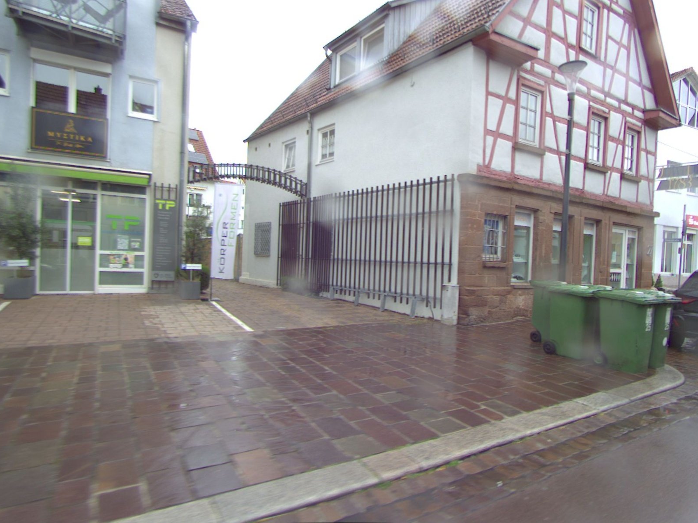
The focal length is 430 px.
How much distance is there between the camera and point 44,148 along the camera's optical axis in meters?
10.5

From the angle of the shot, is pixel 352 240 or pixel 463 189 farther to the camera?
pixel 352 240

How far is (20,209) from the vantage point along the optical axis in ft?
31.0

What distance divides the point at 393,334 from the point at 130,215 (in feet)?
25.0

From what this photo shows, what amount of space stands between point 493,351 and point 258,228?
33.6 feet

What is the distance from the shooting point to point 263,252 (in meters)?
16.1

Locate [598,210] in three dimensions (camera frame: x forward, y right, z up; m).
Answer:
(12.08, 6.95, 1.36)

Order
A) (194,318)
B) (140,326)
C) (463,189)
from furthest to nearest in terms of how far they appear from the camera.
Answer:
(463,189)
(194,318)
(140,326)

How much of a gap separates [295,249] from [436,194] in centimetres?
613

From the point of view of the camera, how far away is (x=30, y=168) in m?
10.1

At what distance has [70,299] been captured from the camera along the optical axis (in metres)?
9.51

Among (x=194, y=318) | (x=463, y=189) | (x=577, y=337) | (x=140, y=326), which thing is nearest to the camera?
(x=577, y=337)

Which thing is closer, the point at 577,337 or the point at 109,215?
the point at 577,337

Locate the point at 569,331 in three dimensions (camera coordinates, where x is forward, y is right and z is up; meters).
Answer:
(6.51, 3.33, -1.02)

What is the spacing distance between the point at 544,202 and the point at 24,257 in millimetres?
12811

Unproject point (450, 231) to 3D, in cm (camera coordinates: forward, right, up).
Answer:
(926, 218, 63)

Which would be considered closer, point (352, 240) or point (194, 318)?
point (194, 318)

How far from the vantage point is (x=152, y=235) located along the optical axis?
11543 millimetres

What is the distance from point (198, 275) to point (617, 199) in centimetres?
1222

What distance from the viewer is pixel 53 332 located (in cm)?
660

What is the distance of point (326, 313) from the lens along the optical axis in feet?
31.0

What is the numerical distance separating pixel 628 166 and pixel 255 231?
12697 mm

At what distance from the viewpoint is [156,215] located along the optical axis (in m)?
11.6
